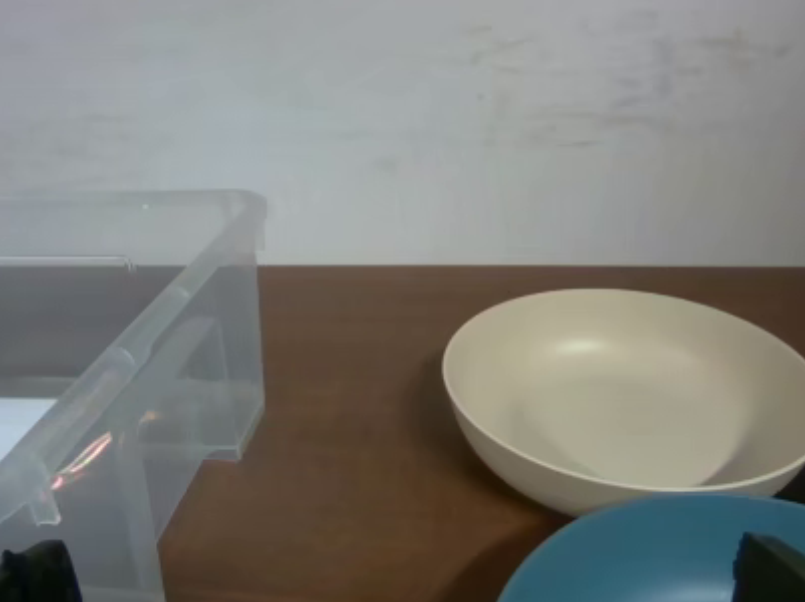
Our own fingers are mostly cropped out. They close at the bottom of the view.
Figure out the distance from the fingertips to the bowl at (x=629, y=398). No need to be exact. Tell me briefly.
I estimate 35 centimeters.
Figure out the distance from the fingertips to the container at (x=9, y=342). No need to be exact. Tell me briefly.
I estimate 44 centimeters.
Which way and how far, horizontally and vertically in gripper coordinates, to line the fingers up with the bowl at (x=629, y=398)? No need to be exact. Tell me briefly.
Go 15 centimeters right and 13 centimeters down.
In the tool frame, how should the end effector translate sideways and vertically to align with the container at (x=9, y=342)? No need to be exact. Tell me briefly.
Go 26 centimeters left and 12 centimeters down.
